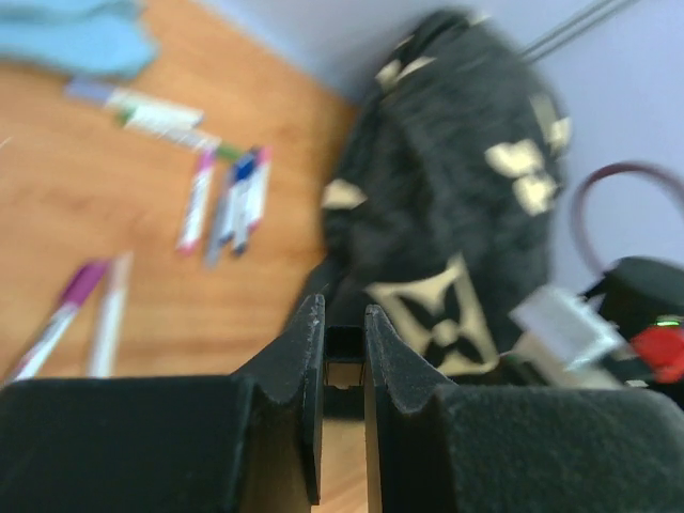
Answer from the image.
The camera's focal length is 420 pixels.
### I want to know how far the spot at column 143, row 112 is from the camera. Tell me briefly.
In this image, the depth of the spot at column 143, row 112 is roughly 368 mm.

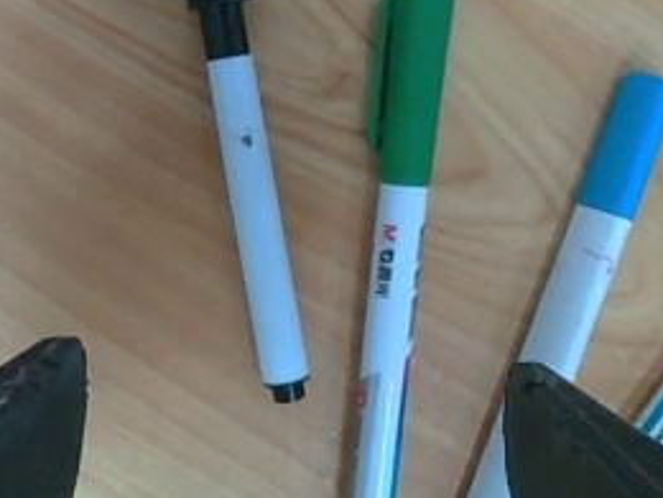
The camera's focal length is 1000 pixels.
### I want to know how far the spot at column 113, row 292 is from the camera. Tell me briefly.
In this image, the depth of the spot at column 113, row 292 is roughly 205 mm.

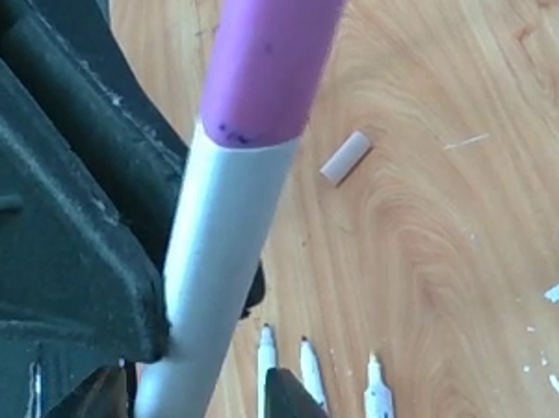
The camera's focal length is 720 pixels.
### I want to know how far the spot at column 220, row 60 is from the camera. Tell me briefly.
In this image, the depth of the spot at column 220, row 60 is roughly 80 mm.

